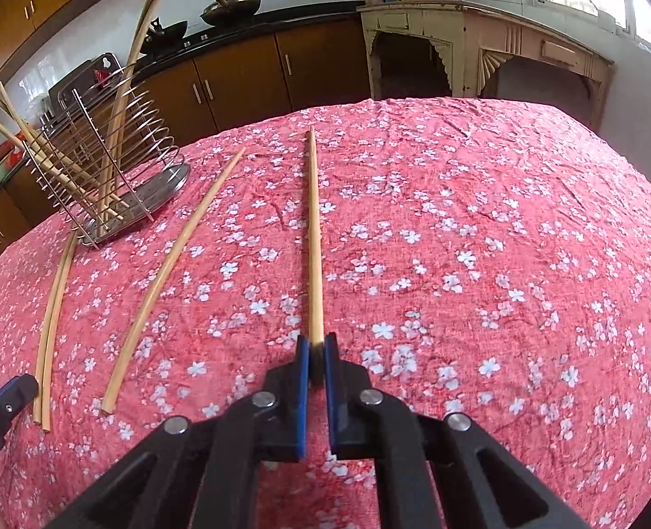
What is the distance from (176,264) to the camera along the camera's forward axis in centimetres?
17.9

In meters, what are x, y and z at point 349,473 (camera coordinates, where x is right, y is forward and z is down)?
(0.010, 0.091, 0.083)

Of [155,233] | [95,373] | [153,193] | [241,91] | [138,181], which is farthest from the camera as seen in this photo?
[241,91]

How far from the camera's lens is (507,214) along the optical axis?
0.173m

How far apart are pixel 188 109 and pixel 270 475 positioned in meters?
1.430

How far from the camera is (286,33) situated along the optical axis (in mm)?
940

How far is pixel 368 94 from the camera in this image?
4.096ft

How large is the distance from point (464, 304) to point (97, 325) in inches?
9.35

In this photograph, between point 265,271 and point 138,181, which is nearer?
point 265,271

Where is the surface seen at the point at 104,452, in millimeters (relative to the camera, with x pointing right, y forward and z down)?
(-122, 94, 103)

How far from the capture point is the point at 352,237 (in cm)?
17.4

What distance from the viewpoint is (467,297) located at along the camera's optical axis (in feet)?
0.448

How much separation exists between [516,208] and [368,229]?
0.118 metres

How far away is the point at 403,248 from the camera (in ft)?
0.536

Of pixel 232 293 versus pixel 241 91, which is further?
pixel 241 91

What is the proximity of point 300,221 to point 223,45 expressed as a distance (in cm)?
124.8

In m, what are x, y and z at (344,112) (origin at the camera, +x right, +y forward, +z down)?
(0.025, 0.318, -0.190)

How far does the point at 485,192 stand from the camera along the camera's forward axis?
190 millimetres

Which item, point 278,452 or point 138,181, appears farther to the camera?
point 138,181

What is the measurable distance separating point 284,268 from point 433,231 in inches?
3.71

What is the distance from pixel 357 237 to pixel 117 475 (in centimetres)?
16.5

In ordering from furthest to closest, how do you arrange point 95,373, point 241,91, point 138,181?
point 241,91 > point 138,181 > point 95,373

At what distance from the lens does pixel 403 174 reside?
21.5cm
